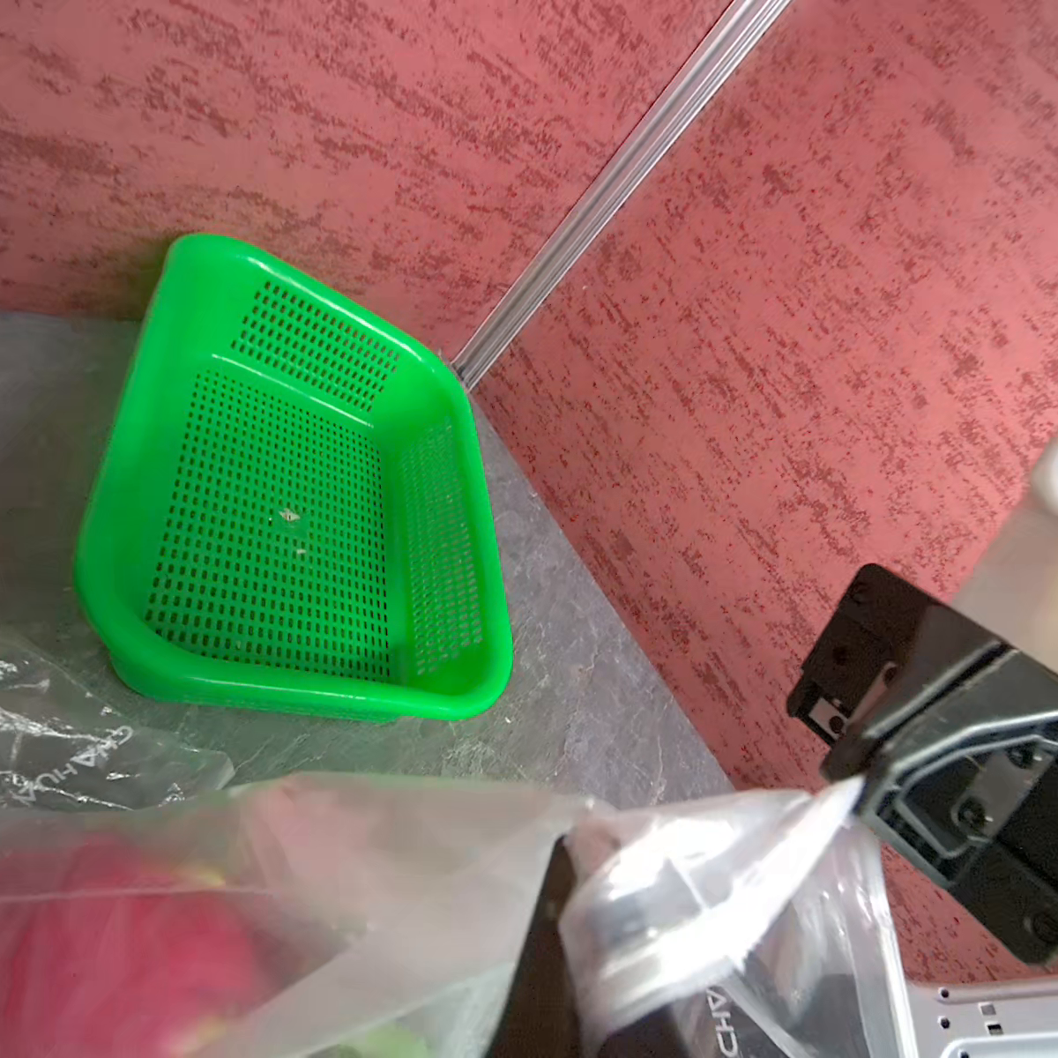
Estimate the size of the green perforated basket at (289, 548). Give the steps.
Physical size ≈ 27.5 cm
Edges: (104, 459), (487, 496)
Apparent size = √((487 - 104)² + (496 - 459)²) = 385 px
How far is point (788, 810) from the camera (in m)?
0.11
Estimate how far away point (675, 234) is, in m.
0.74
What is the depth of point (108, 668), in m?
0.35
